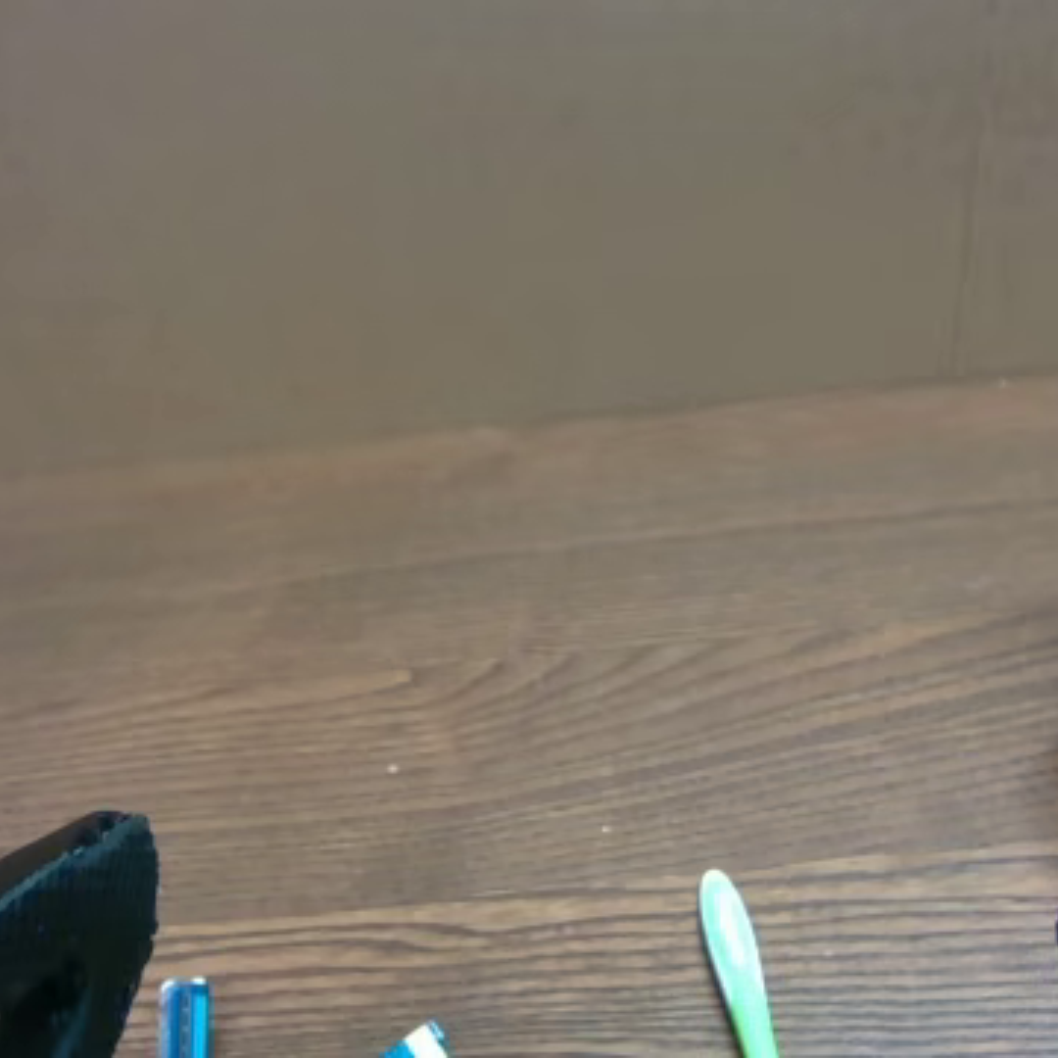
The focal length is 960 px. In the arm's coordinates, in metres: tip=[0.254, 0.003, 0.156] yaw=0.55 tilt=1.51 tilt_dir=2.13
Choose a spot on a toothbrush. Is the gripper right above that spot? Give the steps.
Toothbrush: at (730, 938)
Spot straight below the gripper: below the image
Error right in the image ~ 0.023 m
Error up in the image ~ 0.114 m
Image right, in the arm's axes = (cos(yaw), sin(yaw)) = (cos(0.55), sin(0.55)) = (0.853, 0.523)
Image up, in the arm's axes = (-sin(yaw), cos(yaw)) = (-0.523, 0.853)
Move = error right * image right + error up * image up = 0.023 * (0.853, 0.523) + 0.114 * (-0.523, 0.853) = (-0.040, 0.109) m
Target = tip + move = (0.254, 0.003) + (-0.040, 0.109) = (0.214, 0.112) m
Length of the move = sqrt((-0.040)**2 + 0.109**2) = 0.116 m
Lined up (within 0.02 m)? 0.116 >= 0.02, so no
